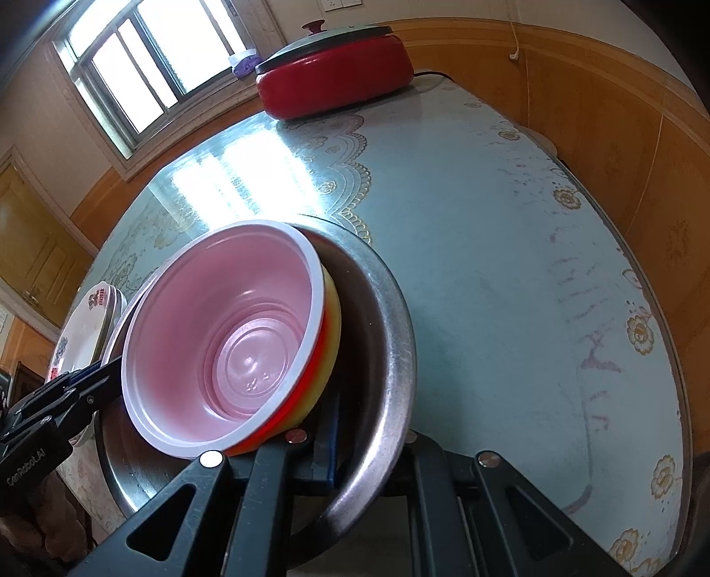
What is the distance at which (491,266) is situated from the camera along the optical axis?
0.497 feet

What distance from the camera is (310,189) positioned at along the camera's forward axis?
25.9 cm

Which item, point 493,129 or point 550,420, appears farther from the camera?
point 493,129

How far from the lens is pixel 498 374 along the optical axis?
0.12 metres

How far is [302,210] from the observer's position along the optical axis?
0.24 meters

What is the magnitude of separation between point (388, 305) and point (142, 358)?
0.13 meters

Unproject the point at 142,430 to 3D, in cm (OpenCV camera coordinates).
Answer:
(-8.6, 5.0, 8.1)

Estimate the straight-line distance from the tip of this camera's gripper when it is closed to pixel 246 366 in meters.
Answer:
0.06

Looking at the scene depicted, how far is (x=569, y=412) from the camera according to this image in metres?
0.10

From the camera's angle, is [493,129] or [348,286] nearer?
[348,286]

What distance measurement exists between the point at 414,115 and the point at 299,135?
18.6cm

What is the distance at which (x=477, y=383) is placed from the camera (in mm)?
120

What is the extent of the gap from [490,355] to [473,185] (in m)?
0.15

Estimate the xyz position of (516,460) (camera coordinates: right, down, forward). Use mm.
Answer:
(77, 70, 94)

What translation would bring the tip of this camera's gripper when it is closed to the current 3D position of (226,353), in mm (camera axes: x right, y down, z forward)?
(-71, -12, 13)

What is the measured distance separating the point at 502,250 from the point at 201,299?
0.19 meters

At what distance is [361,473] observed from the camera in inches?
2.61

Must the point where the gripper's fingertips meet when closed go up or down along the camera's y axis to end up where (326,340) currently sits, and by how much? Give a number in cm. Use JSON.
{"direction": "up", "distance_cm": 2.6}

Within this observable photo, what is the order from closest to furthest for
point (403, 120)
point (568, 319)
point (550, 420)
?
1. point (550, 420)
2. point (568, 319)
3. point (403, 120)

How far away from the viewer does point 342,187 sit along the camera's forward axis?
243 millimetres

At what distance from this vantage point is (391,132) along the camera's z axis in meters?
0.29

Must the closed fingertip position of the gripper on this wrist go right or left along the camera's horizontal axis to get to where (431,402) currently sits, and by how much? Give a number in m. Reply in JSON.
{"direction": "right", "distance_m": 0.039}

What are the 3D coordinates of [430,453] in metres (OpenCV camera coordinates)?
(0.024, 0.043, 0.070)

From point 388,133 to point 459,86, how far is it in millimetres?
274

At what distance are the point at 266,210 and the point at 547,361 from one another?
0.903 feet

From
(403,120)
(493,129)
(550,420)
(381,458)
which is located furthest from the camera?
(403,120)

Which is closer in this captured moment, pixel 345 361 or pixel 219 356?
pixel 345 361
